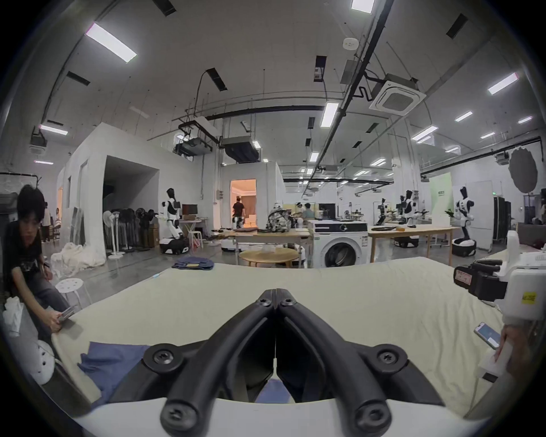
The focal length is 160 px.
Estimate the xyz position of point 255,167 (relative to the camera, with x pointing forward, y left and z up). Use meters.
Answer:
(6.515, 0.739, 2.162)

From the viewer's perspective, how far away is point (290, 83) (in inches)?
160.81

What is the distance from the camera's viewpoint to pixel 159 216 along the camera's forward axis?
3170 mm

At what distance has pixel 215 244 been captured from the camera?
4737 mm

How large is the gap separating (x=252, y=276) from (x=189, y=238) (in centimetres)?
371.4

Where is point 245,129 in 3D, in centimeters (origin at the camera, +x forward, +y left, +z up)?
(727.1, 138.6, 446.4)

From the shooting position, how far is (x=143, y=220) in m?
3.51

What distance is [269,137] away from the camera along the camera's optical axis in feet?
26.85

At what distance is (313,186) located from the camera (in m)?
8.41

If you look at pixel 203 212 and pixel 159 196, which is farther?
pixel 203 212

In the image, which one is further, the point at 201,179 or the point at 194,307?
the point at 201,179

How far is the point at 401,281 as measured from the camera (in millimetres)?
673

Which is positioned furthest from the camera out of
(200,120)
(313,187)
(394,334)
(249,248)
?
(313,187)

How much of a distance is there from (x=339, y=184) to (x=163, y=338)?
29.382ft

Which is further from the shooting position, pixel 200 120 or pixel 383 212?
pixel 383 212

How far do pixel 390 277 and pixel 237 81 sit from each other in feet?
19.87

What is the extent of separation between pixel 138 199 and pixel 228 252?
367.3cm

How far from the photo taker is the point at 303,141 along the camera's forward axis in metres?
8.55

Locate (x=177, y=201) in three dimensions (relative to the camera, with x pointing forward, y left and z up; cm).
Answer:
(493.7, 327.4, 61.7)

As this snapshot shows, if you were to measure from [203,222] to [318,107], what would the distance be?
17.881 ft

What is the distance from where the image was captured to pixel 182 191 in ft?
17.04

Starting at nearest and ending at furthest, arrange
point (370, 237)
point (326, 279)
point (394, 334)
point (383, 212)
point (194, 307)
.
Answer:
point (394, 334) < point (194, 307) < point (326, 279) < point (370, 237) < point (383, 212)

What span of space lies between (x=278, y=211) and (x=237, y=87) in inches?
201.89
